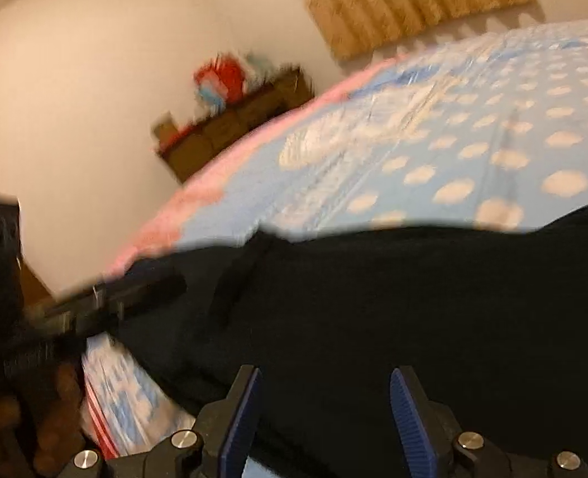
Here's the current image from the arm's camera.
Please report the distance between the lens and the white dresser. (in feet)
I can't tell, because I don't see any white dresser.
Find a dresser. Give the pixel, then the depth in feet.
(237, 118), 7.1 ft
What depth would a depth sensor at the camera report for the spot at (183, 163)? (in feet)
7.4 ft.
